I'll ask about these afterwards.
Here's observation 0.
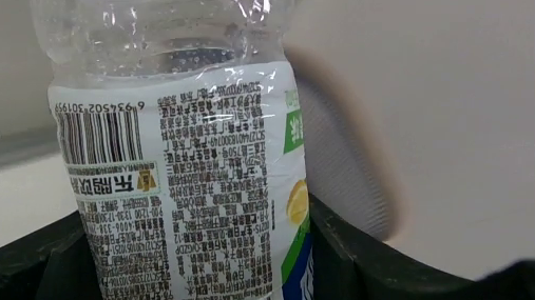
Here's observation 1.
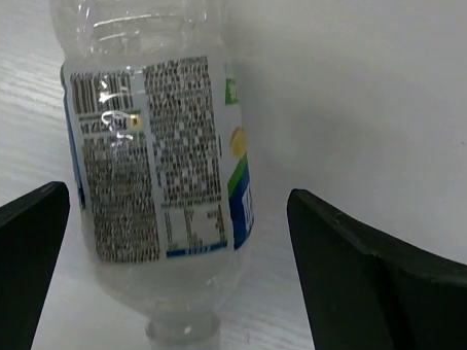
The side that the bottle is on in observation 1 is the left.
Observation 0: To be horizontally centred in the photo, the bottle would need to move right.
